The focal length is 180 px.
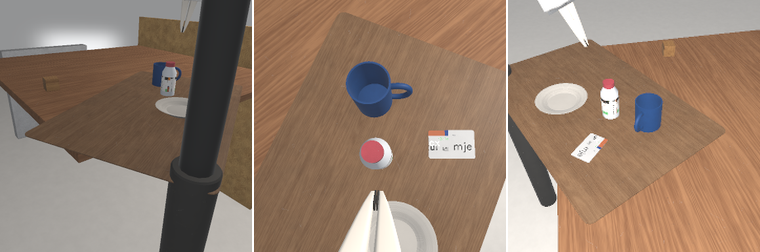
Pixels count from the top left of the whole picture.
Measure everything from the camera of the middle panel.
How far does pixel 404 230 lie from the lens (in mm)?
307

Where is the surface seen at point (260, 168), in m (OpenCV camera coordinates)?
(-0.230, 0.085, 0.364)

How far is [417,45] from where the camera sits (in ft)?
1.284

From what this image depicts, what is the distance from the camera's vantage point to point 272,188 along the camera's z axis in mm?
352

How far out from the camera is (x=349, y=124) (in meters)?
0.367

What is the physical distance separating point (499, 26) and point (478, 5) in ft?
0.209

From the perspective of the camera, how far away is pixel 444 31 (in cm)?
39.5

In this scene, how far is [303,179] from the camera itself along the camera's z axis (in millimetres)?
351

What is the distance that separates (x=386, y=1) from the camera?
0.424 meters

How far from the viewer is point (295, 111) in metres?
0.384

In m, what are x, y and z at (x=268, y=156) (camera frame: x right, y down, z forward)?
(-0.216, 0.064, 0.368)
